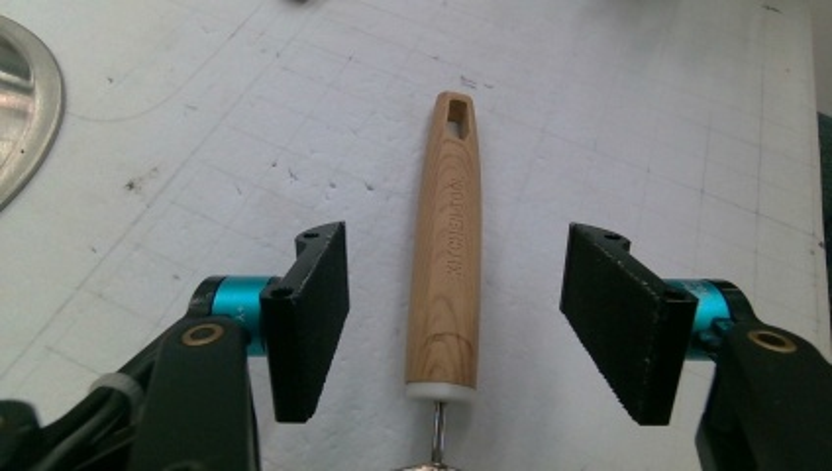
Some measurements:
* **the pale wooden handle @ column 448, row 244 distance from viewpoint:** 14 cm
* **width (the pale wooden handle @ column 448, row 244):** 2 cm
